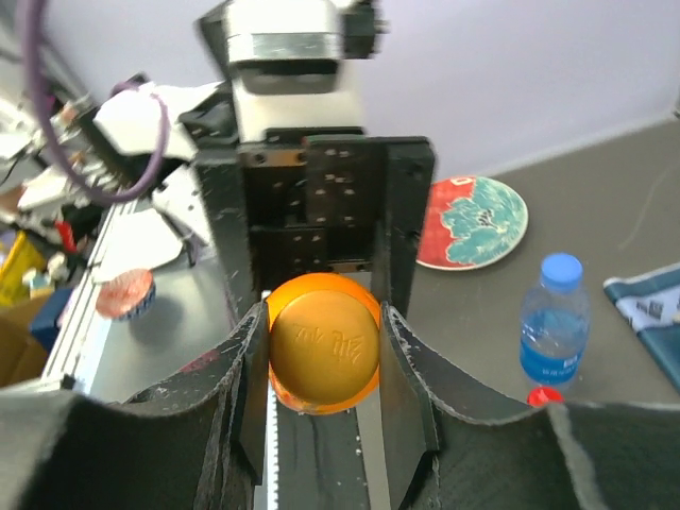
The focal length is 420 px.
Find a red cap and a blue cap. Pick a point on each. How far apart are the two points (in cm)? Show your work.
Red cap: pixel (542, 392), depth ≈ 35.9 cm
Blue cap: pixel (560, 268), depth ≈ 36.3 cm
Gap across the image ≈ 10.9 cm
Depth gap = 36.3 − 35.9 = 0.4 cm
Distance = √(gap across the image² + depth gap²) = √(10.9² + 0.4²) = 10.9 cm
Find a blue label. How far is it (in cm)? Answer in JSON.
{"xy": [548, 371], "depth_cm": 44.8}
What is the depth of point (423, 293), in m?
0.658
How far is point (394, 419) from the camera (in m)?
0.100
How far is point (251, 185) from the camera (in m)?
0.210
